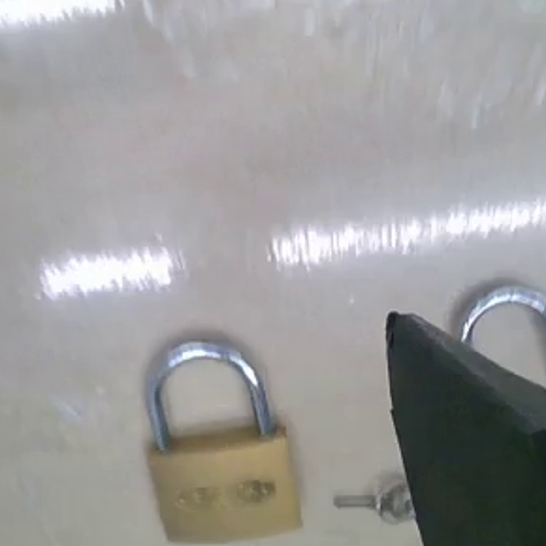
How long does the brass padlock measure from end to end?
9.7 cm
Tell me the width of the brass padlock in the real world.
6.5 cm
